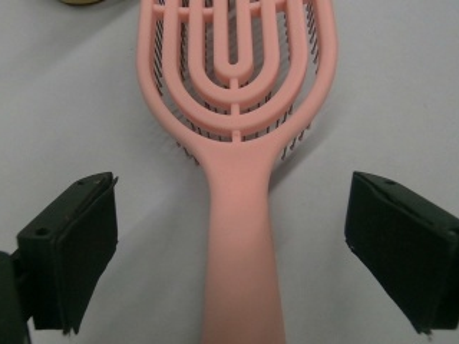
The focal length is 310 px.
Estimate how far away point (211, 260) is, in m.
0.101
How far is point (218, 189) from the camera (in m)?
0.108
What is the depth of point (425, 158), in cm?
13.4
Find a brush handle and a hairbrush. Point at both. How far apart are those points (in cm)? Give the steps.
Brush handle: pixel (243, 304), depth ≈ 9.3 cm
Hairbrush: pixel (227, 50), depth ≈ 11.2 cm
Difference in the image plane ≈ 8.4 cm
Depth difference = 11.2 − 9.3 = 1.9 cm
Total distance = √(difference in the image plane² + depth difference²) = √(8.4² + 1.9²) = 8.6 cm
